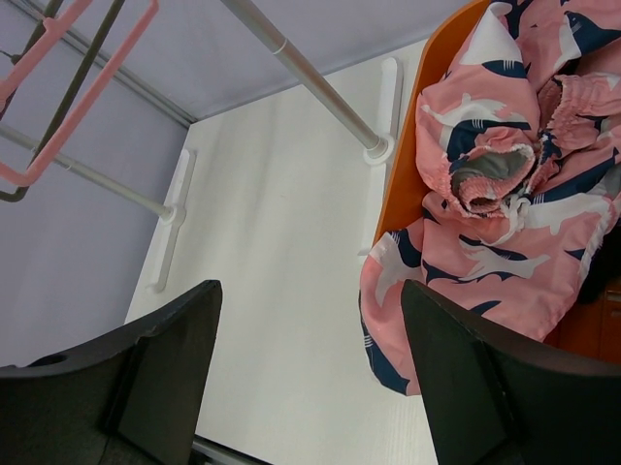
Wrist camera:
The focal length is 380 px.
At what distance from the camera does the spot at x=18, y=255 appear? 73.4 cm
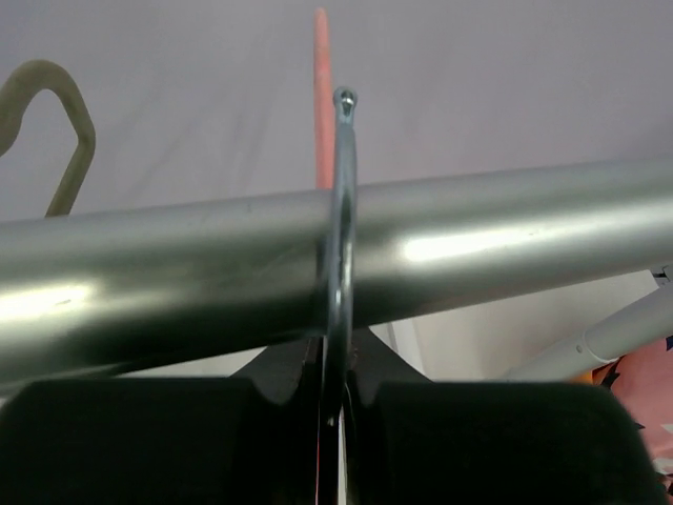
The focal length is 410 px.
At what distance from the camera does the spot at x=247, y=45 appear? 30.6 cm
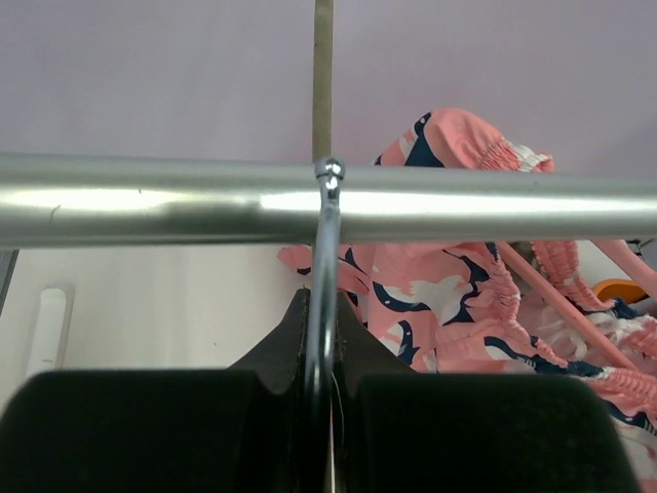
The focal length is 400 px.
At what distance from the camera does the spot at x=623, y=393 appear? 26.1 cm
